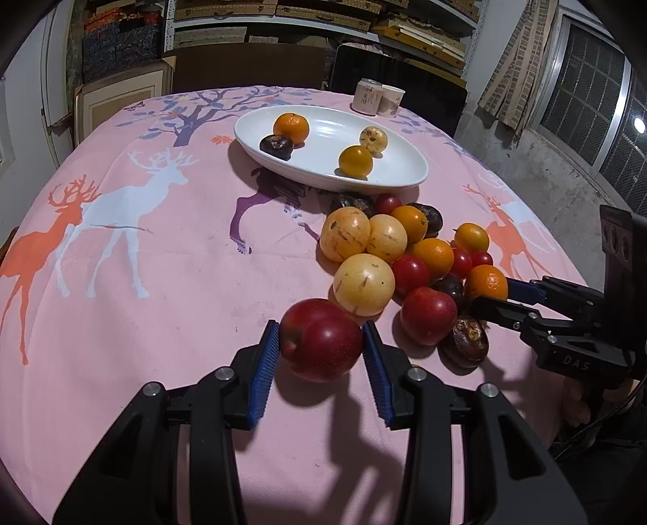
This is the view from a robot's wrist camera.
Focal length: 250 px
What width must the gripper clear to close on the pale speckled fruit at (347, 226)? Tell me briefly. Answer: Somewhere near 3.5 cm.
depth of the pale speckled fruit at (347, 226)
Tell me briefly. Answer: Around 17.0 cm.
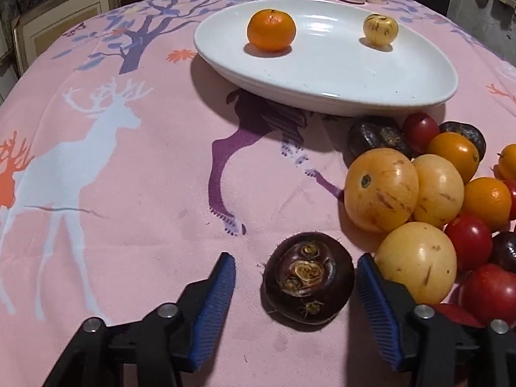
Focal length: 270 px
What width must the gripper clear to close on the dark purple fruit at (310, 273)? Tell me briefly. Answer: Somewhere near 3.7 cm.
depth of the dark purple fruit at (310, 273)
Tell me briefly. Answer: Around 10.4 cm.
